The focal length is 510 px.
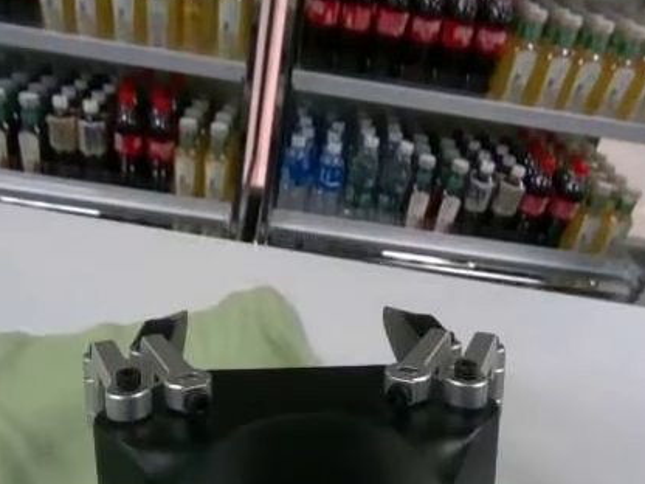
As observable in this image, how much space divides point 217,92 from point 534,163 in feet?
2.57

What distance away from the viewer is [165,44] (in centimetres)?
104.1

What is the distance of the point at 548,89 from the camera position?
3.578 ft

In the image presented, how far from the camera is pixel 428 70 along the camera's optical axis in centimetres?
109.9

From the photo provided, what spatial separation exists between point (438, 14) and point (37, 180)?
916 mm

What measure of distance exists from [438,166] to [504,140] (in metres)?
0.25

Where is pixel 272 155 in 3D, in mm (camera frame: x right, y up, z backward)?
(-106, 179, -1055)

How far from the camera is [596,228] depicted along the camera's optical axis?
3.969 ft

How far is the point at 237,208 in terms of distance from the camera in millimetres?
1083

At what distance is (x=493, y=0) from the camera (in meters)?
1.03

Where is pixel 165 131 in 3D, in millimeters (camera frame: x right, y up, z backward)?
(-352, 247, -1116)

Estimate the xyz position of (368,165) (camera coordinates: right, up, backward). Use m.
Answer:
(0.102, 0.174, -1.158)

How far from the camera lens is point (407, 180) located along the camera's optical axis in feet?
3.88

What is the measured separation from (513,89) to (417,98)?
8.39 inches

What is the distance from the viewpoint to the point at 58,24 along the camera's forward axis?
1.01 m

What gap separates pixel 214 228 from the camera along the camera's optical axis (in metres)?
1.15

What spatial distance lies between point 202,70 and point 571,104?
31.09 inches

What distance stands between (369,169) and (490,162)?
0.28 metres
